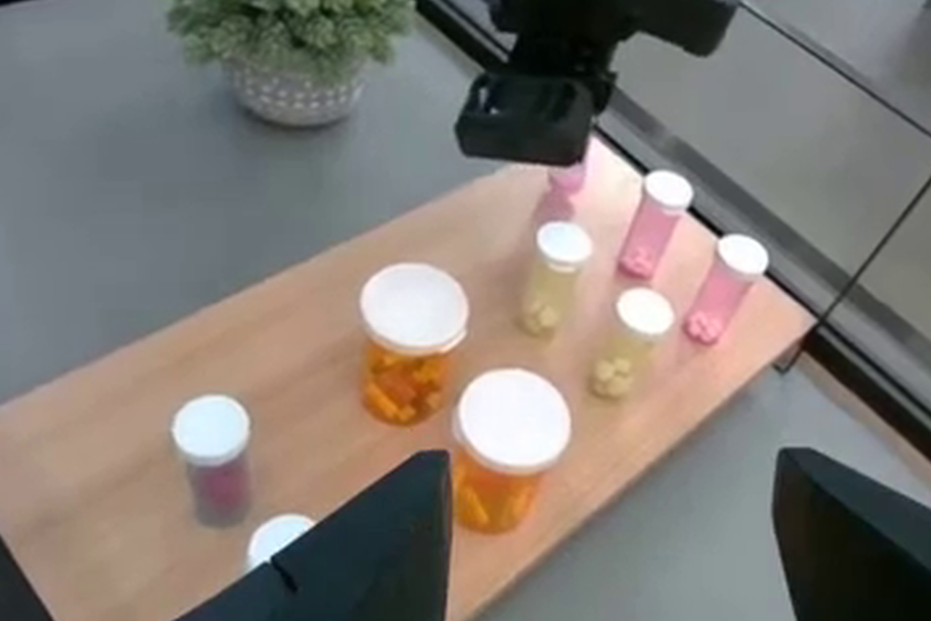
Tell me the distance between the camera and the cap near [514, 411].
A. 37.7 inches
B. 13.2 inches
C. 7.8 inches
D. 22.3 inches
B
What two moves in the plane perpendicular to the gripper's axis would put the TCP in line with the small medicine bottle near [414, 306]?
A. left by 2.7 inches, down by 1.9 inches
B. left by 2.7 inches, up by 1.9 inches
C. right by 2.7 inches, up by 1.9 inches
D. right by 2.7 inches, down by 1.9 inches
A
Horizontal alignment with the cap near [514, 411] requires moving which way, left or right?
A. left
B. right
A
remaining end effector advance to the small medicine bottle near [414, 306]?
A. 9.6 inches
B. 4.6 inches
A
